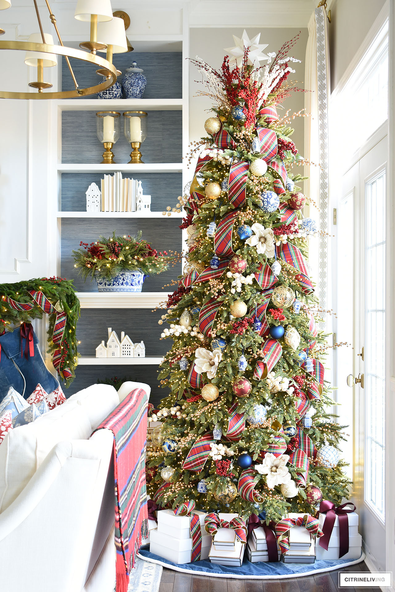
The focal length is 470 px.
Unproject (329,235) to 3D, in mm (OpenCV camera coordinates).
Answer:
(730, -334, 2623)

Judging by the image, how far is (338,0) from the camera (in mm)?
2885

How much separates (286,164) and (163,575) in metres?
2.13

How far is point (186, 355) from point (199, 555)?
965mm

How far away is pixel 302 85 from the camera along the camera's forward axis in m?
3.48

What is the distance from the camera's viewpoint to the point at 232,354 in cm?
229

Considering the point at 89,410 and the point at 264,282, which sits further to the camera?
the point at 264,282

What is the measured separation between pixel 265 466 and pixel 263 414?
24cm

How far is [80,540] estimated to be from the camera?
1261 millimetres

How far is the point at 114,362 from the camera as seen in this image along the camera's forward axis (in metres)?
3.35

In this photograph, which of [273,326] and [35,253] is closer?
[273,326]

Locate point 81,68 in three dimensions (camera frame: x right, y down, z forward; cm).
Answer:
(-91, -179, 374)

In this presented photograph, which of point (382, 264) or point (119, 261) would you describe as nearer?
point (382, 264)

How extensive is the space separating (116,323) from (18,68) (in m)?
2.01

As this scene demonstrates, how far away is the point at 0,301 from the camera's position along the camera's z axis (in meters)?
3.05

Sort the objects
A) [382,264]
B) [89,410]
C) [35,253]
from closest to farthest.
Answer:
[89,410] < [382,264] < [35,253]

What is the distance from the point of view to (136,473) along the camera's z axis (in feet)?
6.19

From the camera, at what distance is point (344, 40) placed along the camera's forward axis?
108 inches

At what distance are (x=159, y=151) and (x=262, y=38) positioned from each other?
1111 millimetres

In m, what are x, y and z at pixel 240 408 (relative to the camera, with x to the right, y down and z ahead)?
(0.21, 0.54, 2.28)

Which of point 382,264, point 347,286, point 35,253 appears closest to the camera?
point 382,264

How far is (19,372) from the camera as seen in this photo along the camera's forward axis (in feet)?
10.5

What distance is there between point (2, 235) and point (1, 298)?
658 millimetres
